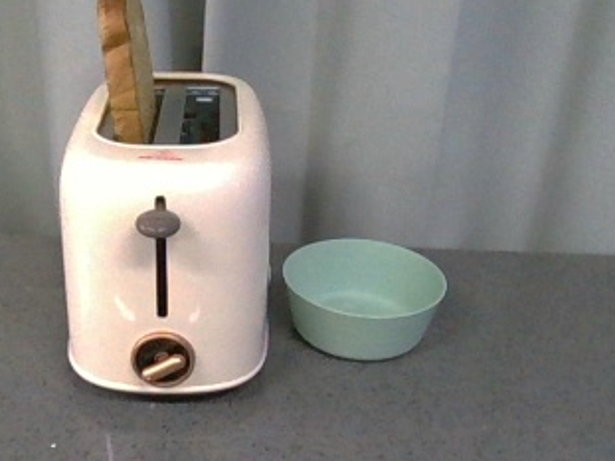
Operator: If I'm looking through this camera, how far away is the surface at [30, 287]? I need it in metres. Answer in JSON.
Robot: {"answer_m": 0.639}
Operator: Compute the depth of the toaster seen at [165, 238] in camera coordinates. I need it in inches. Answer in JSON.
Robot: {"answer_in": 16.5}
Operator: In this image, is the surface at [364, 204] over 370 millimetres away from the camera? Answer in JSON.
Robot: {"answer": true}
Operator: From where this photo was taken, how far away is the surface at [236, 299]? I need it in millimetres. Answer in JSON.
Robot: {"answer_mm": 477}
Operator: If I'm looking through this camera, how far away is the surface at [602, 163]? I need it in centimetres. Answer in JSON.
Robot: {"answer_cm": 75.0}
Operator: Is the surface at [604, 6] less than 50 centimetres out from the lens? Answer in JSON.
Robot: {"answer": false}
